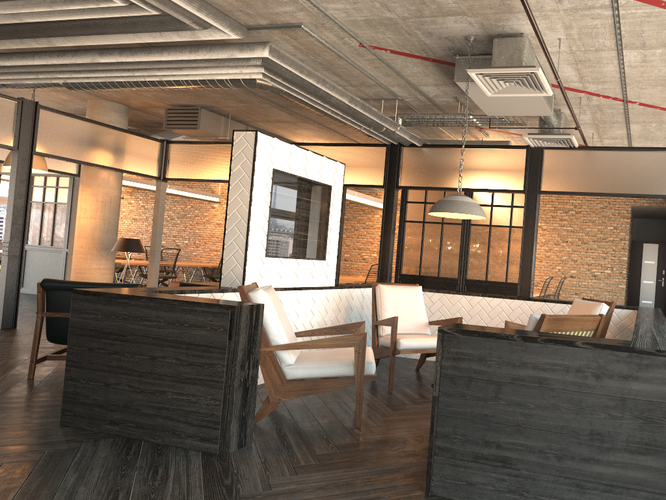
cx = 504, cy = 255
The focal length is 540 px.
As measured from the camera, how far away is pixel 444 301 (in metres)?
6.34

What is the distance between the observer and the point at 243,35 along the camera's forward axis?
158 inches

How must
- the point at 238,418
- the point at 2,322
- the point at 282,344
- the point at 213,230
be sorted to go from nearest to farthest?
the point at 238,418 → the point at 282,344 → the point at 2,322 → the point at 213,230

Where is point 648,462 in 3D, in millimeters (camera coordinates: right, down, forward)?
(642, 922, 2411)

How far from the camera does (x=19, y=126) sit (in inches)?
253

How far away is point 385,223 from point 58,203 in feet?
24.4

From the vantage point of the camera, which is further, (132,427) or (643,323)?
(643,323)

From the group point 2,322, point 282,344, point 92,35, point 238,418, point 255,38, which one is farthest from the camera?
point 2,322

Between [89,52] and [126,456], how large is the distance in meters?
3.78

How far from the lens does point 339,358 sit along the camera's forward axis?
12.3 feet

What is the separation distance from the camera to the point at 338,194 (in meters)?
5.60

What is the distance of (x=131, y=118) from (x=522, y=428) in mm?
9086

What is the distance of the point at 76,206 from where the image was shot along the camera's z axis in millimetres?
8744

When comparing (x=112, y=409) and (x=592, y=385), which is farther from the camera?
(x=112, y=409)

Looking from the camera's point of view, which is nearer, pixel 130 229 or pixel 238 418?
pixel 238 418

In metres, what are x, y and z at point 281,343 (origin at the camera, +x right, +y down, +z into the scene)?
(-1.48, 0.58, 3.60)

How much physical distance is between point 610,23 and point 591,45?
0.44 m

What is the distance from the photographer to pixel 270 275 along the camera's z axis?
466 centimetres

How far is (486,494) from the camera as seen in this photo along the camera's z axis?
2.59m

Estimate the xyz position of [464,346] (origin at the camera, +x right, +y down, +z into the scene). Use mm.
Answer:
(-194, 446, 2647)

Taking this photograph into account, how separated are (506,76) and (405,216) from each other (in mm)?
4395

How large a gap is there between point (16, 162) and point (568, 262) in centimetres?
889

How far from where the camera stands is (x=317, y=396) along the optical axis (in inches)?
171
